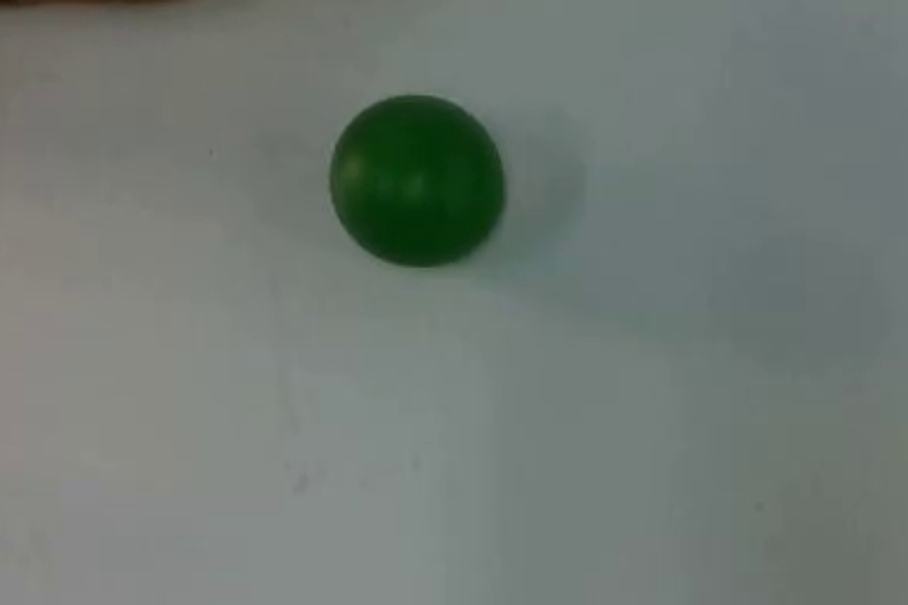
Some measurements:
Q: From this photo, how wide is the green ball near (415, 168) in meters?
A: 0.044 m
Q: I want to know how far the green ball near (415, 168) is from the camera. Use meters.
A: 0.356 m
